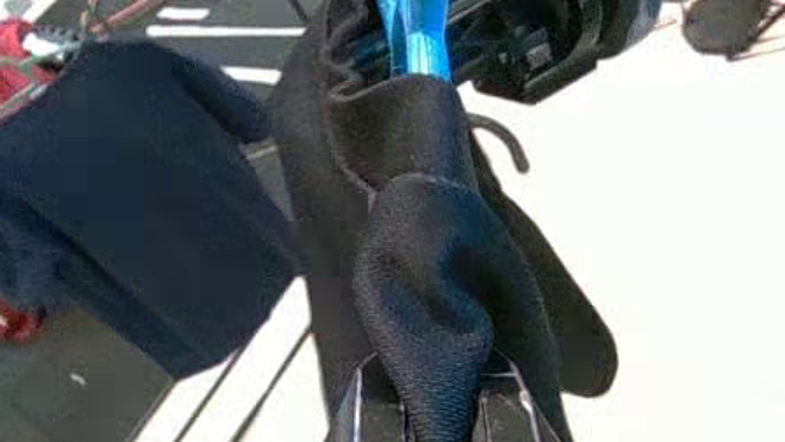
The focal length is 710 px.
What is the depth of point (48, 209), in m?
0.881
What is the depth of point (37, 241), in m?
0.894
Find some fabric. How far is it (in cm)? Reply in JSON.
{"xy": [431, 276], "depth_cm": 9.0}
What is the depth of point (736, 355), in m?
1.019
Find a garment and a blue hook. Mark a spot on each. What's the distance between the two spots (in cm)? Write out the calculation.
Garment: pixel (106, 220), depth ~ 90.2 cm
Blue hook: pixel (409, 13), depth ~ 13.8 cm
Offset across the image ~ 34.9 cm
Depth offset = 90.2 - 13.8 = 76.4 cm
Straight-line distance = sqrt(offset across the image**2 + depth offset**2) = sqrt(34.9**2 + 76.4**2) = 84.0 cm
